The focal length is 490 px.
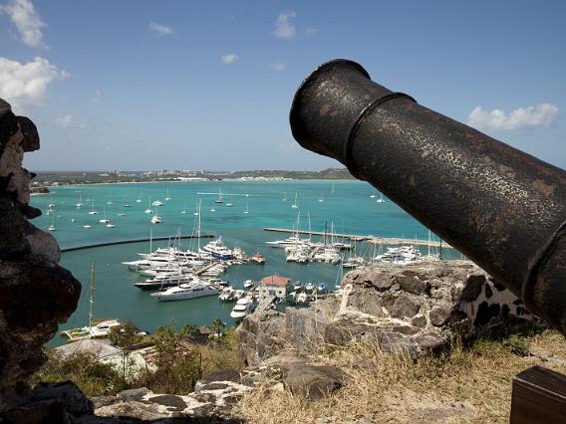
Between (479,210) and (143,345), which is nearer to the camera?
(479,210)

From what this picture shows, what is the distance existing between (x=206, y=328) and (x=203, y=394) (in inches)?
821

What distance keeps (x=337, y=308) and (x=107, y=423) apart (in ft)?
10.8

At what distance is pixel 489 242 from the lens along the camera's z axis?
4.98 ft

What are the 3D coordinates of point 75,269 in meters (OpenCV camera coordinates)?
(-17.22, 4.75, 39.96)

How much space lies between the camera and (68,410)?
2.50 m

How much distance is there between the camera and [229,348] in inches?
427

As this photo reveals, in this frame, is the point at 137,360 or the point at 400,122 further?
the point at 137,360

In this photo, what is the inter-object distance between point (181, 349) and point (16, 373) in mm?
7226

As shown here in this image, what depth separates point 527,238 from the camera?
143 centimetres

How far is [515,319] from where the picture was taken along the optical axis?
515 centimetres

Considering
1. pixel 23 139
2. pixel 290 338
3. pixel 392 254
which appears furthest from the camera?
pixel 392 254

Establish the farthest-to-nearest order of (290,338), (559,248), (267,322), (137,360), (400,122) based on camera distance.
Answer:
(137,360) → (267,322) → (290,338) → (400,122) → (559,248)

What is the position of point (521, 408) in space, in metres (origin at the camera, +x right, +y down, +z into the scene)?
(0.87, 0.72, 1.80)

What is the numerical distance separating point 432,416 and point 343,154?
7.75 ft

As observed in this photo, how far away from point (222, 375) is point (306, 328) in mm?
1270

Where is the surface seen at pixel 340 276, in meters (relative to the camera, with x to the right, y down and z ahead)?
(5.22, 5.86, 44.50)

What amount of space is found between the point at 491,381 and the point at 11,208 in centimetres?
366

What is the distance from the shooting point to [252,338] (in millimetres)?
7210

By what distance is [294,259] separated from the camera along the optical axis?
5117cm

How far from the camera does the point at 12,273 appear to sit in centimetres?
201

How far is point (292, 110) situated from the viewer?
2068mm

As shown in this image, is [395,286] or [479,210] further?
[395,286]
